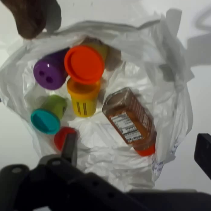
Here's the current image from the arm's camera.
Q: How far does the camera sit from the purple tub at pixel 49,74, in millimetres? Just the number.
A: 296
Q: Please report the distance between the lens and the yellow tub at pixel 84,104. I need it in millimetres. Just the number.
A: 334
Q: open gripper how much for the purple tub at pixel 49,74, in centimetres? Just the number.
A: 4.3
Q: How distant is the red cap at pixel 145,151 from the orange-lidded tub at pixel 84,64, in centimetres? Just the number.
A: 17.3
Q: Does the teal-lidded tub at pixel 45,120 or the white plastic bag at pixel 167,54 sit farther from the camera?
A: teal-lidded tub
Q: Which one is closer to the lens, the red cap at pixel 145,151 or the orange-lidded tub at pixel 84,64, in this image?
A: orange-lidded tub
